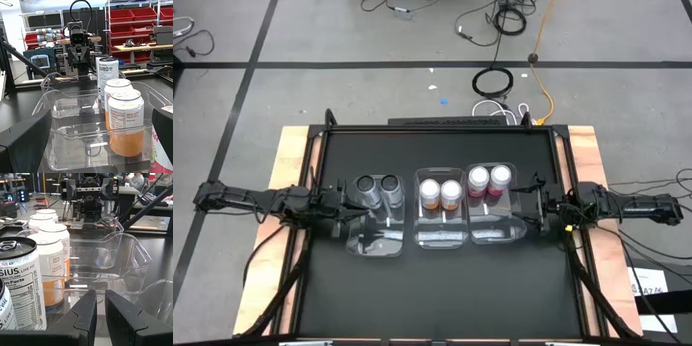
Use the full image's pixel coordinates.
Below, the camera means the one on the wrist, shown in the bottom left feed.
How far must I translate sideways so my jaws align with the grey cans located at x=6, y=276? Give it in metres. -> Left 0.079 metres.
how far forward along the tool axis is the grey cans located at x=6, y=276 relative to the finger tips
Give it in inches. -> 1.3 inches.
